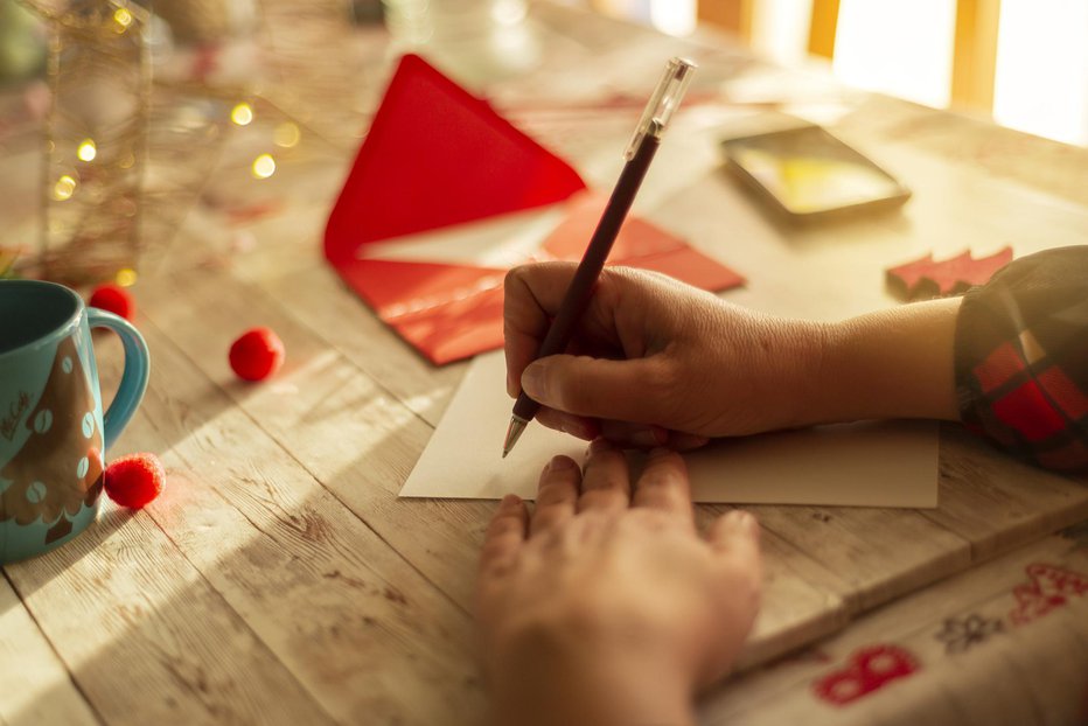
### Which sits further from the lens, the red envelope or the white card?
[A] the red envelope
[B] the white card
A

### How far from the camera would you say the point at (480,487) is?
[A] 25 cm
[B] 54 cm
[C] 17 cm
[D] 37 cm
B

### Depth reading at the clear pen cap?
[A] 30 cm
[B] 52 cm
B

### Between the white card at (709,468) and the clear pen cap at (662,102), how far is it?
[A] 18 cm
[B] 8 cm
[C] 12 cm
C

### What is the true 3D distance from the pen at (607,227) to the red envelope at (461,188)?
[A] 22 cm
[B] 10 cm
A

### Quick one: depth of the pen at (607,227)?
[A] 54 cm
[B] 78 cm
A

